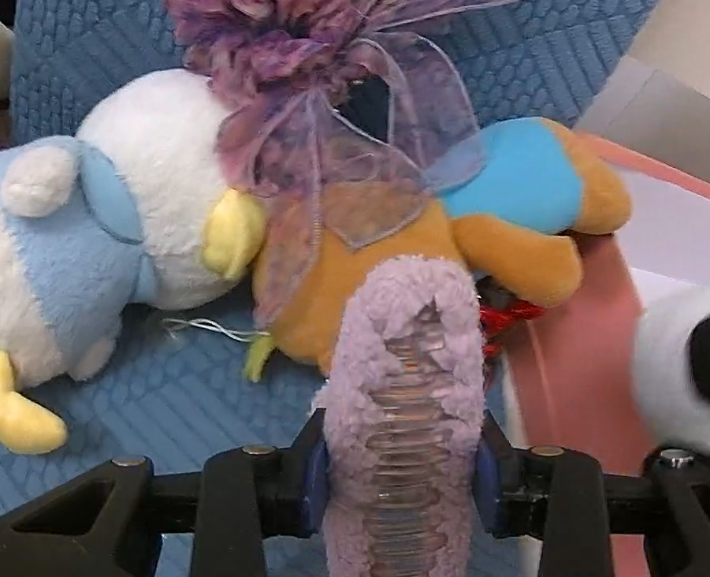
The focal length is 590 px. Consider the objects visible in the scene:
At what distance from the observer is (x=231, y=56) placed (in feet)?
0.855

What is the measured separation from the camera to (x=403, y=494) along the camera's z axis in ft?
0.420

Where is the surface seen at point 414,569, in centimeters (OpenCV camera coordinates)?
(1.3, 6.9, 13.3)

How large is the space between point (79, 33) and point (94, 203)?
0.147 meters

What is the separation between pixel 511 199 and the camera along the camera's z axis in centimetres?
28.0

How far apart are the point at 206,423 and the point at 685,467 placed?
0.240 m

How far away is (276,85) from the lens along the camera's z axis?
0.261 m

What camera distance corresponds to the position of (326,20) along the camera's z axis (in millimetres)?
265

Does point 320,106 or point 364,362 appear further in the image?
point 320,106

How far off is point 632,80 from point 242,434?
0.425 metres

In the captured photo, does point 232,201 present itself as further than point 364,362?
Yes

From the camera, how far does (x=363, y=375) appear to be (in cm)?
12.7

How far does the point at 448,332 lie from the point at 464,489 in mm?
37

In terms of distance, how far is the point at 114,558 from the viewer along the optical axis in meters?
0.066

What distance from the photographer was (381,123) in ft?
0.927

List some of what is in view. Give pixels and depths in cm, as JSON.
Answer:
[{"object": "orange bear plush", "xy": [483, 216], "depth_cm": 27.4}, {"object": "gauzy purple bow", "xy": [317, 19], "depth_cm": 26.4}, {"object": "fleecy white-and-blue duck plush", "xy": [73, 232], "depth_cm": 23.6}, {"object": "fuzzy lilac hair clip", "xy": [402, 389], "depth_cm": 12.5}]

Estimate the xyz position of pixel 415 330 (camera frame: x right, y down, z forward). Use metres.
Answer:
(0.013, 0.009, 0.126)

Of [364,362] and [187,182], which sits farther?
[187,182]
